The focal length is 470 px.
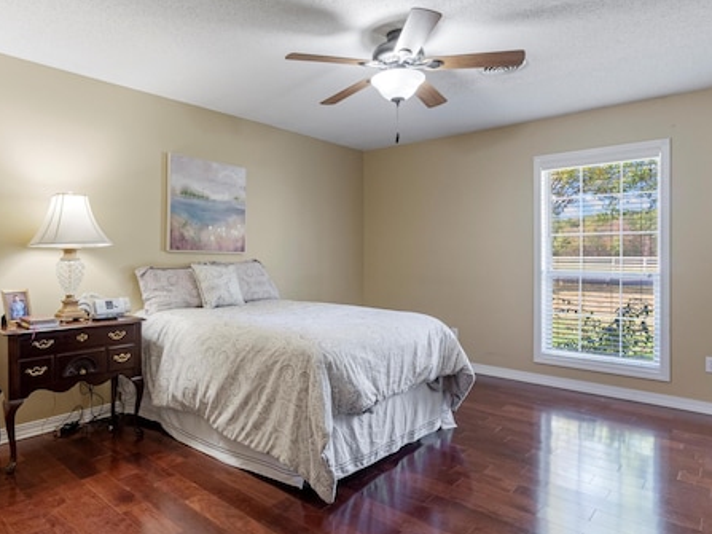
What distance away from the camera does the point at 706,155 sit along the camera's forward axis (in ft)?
12.3

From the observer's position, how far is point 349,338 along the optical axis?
2.45 meters

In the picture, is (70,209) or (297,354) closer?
(297,354)

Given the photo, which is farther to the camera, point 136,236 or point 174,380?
point 136,236

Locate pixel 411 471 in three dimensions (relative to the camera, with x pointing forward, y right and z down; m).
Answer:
(2.62, 0.28, 1.09)

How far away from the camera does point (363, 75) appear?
3292 mm

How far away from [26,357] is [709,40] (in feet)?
13.9

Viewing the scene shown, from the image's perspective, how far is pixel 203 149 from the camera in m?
3.87

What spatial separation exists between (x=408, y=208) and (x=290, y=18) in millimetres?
3128

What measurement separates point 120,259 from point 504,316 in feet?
11.4

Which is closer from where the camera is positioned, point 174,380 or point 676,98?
point 174,380

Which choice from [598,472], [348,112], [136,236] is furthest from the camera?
[348,112]

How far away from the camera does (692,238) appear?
3837mm

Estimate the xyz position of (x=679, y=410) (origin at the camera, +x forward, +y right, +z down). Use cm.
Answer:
(388, 241, 107)

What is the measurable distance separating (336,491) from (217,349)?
95cm

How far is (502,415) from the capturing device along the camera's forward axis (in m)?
3.59

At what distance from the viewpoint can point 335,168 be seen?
5.28 meters

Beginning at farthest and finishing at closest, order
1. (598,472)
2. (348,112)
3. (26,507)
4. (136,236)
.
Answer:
(348,112), (136,236), (598,472), (26,507)

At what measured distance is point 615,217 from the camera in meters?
4.20

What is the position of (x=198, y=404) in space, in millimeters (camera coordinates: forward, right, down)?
(2635, -900, 772)

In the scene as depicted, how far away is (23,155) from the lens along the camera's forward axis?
9.22 ft

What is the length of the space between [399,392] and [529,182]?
2.75m

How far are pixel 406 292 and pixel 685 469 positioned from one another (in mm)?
2995
